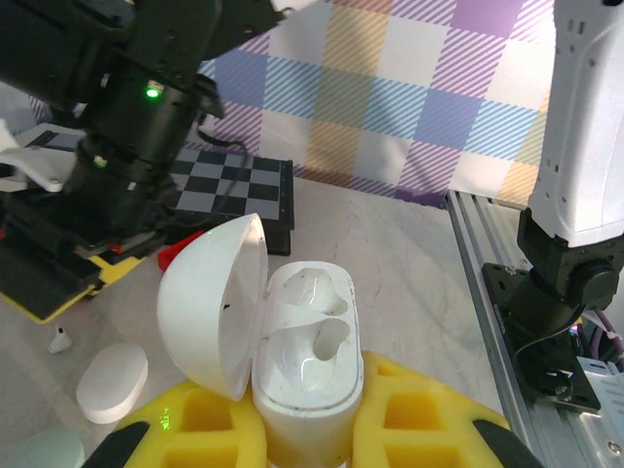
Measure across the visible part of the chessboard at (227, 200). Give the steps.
Real size: about 14.5 cm
Endpoints: (175, 195), (292, 207)
Size in pixels = sqrt((292 - 175)^2 + (207 - 195)^2) = 118 px
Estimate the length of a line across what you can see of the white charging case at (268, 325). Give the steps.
Real size: about 4.3 cm
Endpoints: (189, 245), (354, 412)
Size in pixels = sqrt((354 - 189)^2 + (412 - 245)^2) = 235 px
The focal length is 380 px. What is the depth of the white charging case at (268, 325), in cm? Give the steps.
Distance from the camera = focal length * real size / size in pixels = 380 * 4.3 / 235 = 7.0 cm
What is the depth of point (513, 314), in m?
0.420
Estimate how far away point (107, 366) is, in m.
0.291
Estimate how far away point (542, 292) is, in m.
0.381
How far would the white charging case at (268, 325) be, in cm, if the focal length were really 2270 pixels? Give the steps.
Distance from the camera = focal length * real size / size in pixels = 2270 * 4.3 / 235 = 41.5 cm
